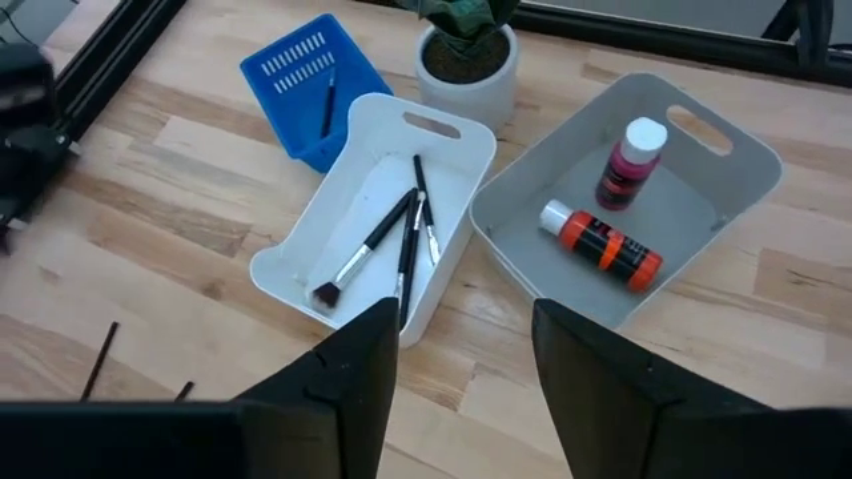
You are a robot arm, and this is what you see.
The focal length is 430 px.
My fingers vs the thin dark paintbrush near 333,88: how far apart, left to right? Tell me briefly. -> 118 millimeters left, approximately.
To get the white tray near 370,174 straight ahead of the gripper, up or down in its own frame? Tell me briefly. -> It's down.
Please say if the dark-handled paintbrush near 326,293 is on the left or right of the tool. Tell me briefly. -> My answer: left.
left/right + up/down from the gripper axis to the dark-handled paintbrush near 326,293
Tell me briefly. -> You'd move 100 millimeters left and 122 millimeters down.
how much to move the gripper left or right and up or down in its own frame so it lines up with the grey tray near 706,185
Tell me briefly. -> It's 228 millimeters right and 28 millimeters down.
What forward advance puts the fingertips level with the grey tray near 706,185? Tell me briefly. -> Around 265 millimeters forward.
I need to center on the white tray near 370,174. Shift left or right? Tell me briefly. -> The answer is left.
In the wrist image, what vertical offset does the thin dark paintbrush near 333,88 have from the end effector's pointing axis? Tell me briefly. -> I'd say 47 millimeters up.
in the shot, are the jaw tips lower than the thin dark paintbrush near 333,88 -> Yes.
